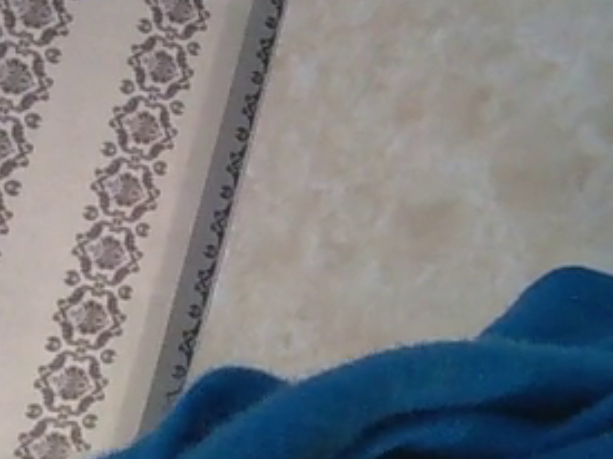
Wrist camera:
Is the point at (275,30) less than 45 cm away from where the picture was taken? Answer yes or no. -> no
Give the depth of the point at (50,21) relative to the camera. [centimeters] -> 72.6
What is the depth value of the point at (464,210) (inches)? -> 22.9
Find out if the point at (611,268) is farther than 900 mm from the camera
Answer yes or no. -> no
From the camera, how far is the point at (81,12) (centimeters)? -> 74.5
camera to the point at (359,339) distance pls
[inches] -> 24.4
